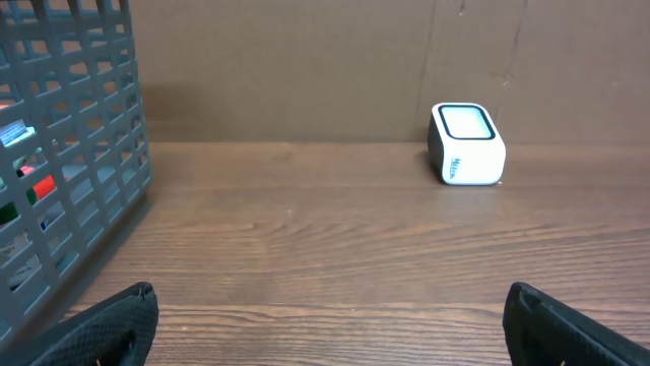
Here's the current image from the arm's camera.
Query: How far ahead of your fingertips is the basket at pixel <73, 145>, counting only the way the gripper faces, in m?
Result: Around 0.178 meters forward.
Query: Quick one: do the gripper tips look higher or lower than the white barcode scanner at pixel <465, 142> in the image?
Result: The gripper tips are lower in the image.
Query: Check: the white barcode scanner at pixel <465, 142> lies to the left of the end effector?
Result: No.
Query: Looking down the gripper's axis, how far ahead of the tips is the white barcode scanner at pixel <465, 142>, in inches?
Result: About 14.8 inches along the axis.
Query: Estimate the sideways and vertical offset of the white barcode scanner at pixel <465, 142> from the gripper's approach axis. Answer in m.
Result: You'd move 0.197 meters to the right and 0.081 meters down.
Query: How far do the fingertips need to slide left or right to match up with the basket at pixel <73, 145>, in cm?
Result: 20.3 centimeters to the left, more or less.
